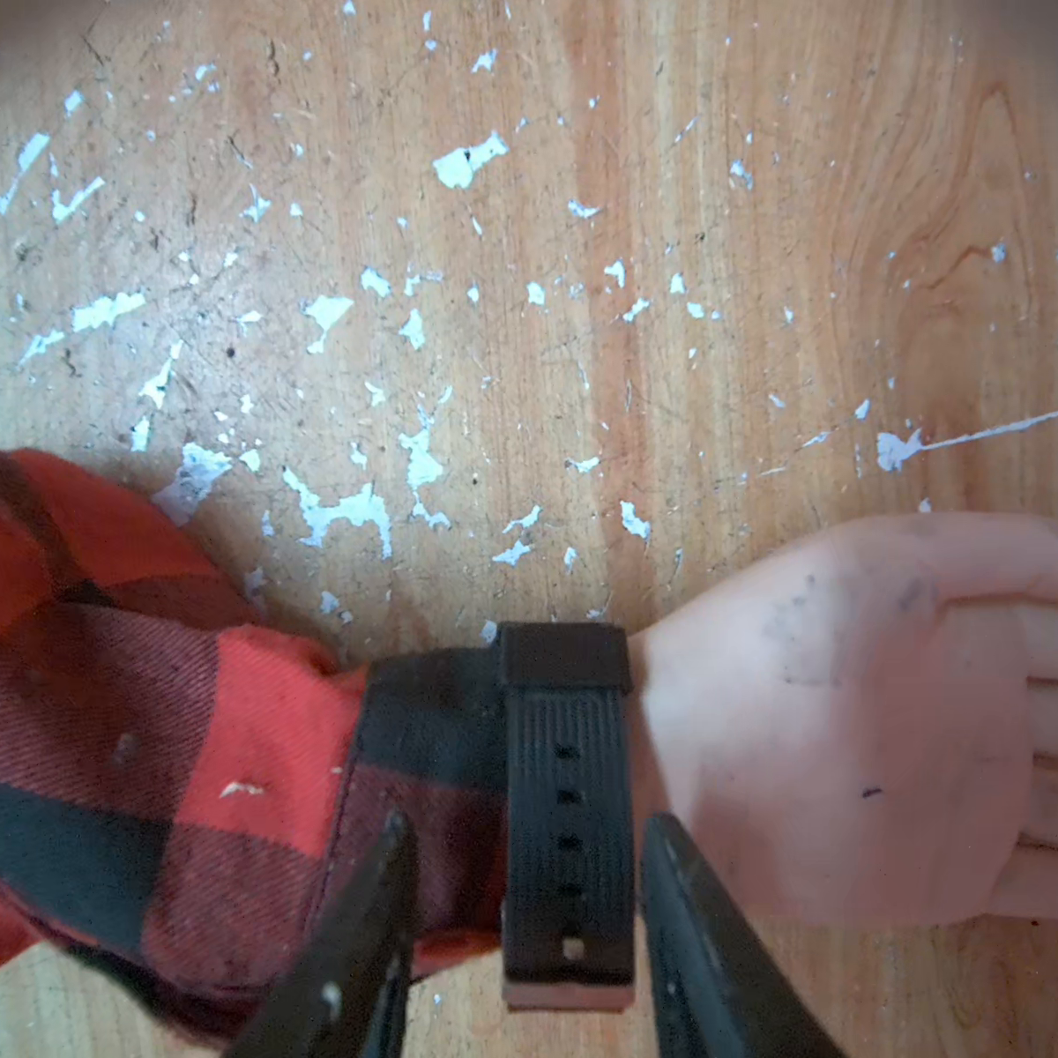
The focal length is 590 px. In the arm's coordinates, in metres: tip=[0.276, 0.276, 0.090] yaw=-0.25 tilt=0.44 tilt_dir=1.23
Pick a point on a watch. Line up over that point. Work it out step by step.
Watch: pixel (556, 964)
Where the gripper would land: (532, 841)
Gap right in the image ≈ 0.004 m
Gap up in the image ≈ -0.017 m
Image right, in the arm's axes = (cos(yaw), sin(yaw)) = (cos(-0.25), sin(-0.25)) = (0.969, -0.247)
Image up, in the arm's axes = (-sin(yaw), cos(yaw)) = (0.247, 0.969)
Move = gap right * image right + gap up * image up = 0.004 * (0.969, -0.247) + (-0.017) * (0.247, 0.969) = (0.000, -0.017) m
Goal = tip + move = (0.276, 0.276) + (0.000, -0.017) = (0.276, 0.259) m
Distance to move = sqrt(0.000^2 + (-0.017)^2) = 0.017 m
Lined up before the move (within 0.02 m)? 0.017 < 0.02, so yes
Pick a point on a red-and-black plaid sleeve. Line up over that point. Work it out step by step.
Red-and-black plaid sleeve: pixel (21, 740)
Where the gripper would land: (532, 841)
Gap right in the image ≈ -0.088 m
Gap up in the image ≈ 0.014 m
Image right, in the arm's axes = (cos(yaw), sin(yaw)) = (cos(-0.25), sin(-0.25)) = (0.969, -0.247)
Image up, in the arm's axes = (-sin(yaw), cos(yaw)) = (0.247, 0.969)
Move = gap right * image right + gap up * image up = -0.088 * (0.969, -0.247) + 0.014 * (0.247, 0.969) = (-0.082, 0.035) m
Goal = tip + move = (0.276, 0.276) + (-0.082, 0.035) = (0.194, 0.311) m
Distance to move = sqrt((-0.082)^2 + 0.035^2) = 0.089 m
Lined up before the move (within 0.02 m)? 0.089 >= 0.02, so no
